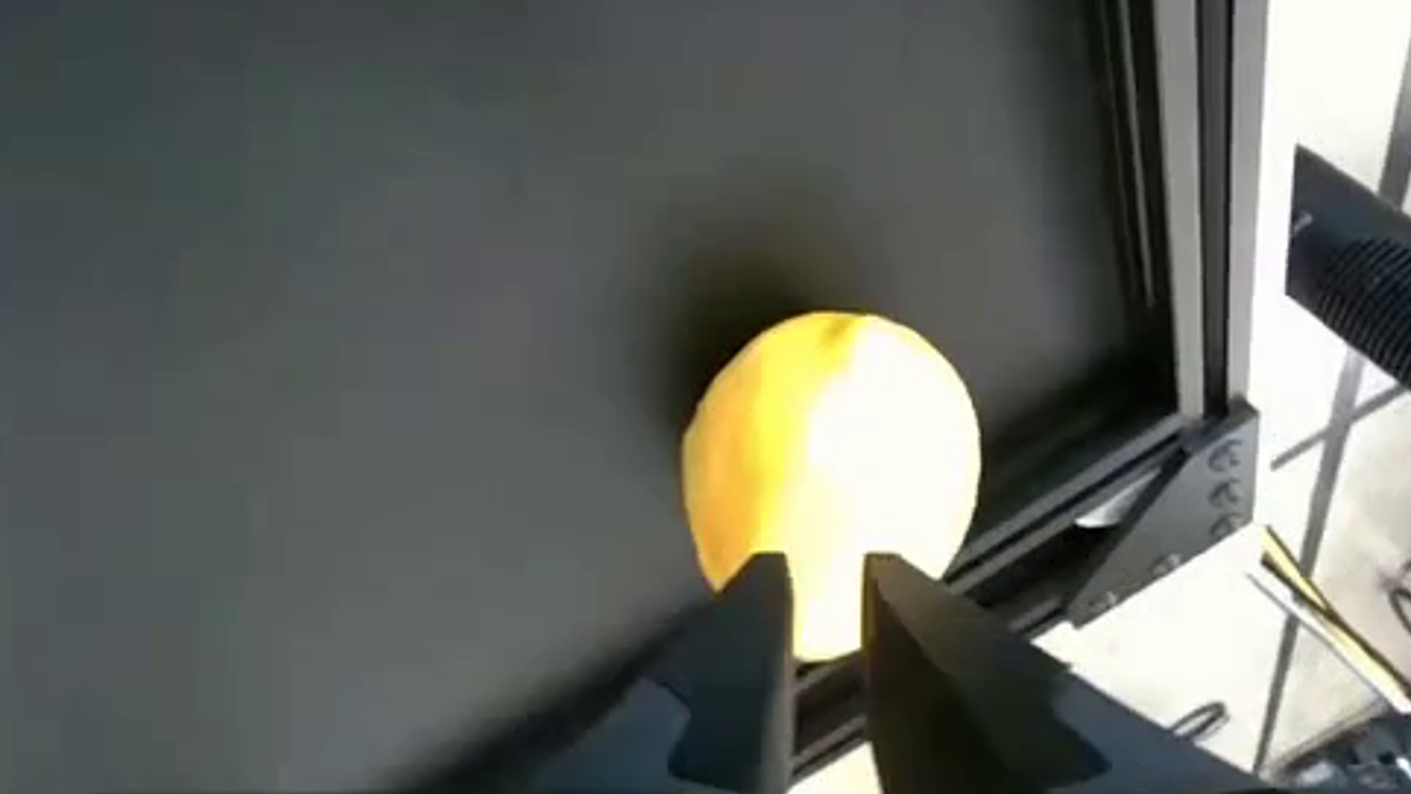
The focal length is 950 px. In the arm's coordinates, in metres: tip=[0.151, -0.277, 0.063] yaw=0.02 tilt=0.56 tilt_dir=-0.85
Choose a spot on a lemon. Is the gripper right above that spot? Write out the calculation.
Lemon: at (829, 438)
Going straight down, the gripper lands at: (660, 280)
Offset right in the image ≈ 0.014 m
Offset up in the image ≈ -0.008 m
Image right, in the arm's axes = (cos(yaw), sin(yaw)) = (cos(0.02), sin(0.02)) = (1.000, 0.020)
Image up, in the arm's axes = (-sin(yaw), cos(yaw)) = (-0.020, 1.000)
Move = offset right × image right + offset up × image up = 0.014 × (1.000, 0.020) + (-0.008) × (-0.020, 1.000) = (0.014, -0.008) m
New position = tip + move = (0.151, -0.277) + (0.014, -0.008) = (0.165, -0.285) m
Distance to move = √(0.014² + (-0.008)²) = 0.016 m
Lined up (within 0.02 m)? 0.016 < 0.02, so yes
